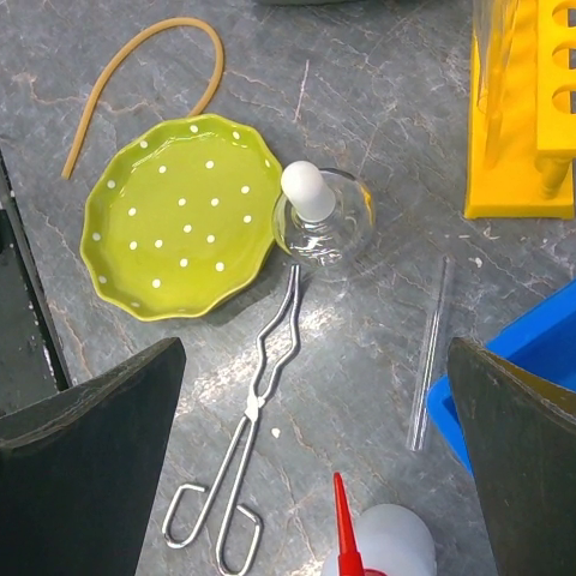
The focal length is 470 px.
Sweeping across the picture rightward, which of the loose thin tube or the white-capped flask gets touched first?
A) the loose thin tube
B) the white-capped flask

B

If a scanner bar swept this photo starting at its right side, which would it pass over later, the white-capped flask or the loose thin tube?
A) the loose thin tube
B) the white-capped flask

B

